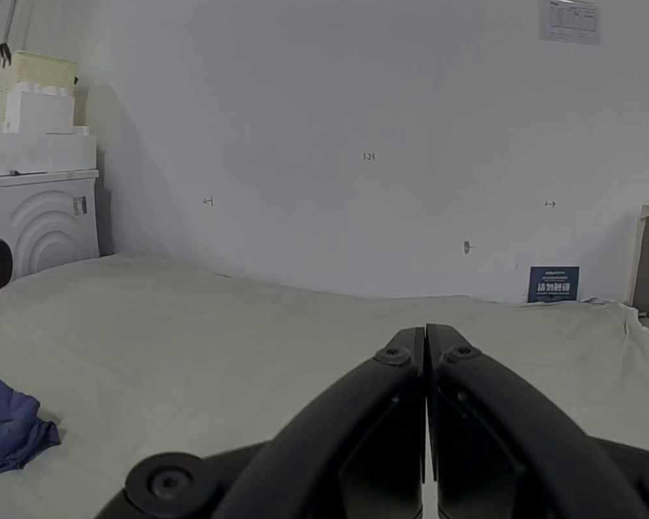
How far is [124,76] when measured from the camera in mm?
1464

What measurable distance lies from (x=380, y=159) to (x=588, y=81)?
755 mm

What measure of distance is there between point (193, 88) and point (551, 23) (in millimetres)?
1365

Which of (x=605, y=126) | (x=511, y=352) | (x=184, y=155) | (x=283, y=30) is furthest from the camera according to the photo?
(x=184, y=155)

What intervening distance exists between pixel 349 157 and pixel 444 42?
0.497m

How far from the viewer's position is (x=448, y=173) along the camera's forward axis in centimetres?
109.7

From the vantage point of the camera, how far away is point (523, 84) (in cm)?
93.9

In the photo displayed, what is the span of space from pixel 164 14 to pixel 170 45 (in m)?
0.166

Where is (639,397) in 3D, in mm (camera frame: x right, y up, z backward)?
(563, -315, -506)

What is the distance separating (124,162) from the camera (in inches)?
61.31

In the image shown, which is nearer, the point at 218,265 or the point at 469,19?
the point at 469,19

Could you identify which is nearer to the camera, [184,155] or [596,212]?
[596,212]

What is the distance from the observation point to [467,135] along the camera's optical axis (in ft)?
3.427

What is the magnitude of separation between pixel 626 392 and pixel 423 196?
826mm

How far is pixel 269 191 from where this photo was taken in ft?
4.336

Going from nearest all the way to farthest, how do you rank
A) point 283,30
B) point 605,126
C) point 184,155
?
point 605,126
point 283,30
point 184,155

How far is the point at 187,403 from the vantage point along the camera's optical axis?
2.185 feet

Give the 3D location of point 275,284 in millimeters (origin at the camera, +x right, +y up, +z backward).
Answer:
(-185, -95, -1403)

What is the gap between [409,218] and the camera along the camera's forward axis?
117.6 cm

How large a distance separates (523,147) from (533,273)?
0.426 meters

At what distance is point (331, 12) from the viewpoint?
1.083m

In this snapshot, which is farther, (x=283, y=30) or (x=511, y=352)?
(x=283, y=30)

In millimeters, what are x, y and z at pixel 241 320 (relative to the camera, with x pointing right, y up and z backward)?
(-234, -172, -1027)
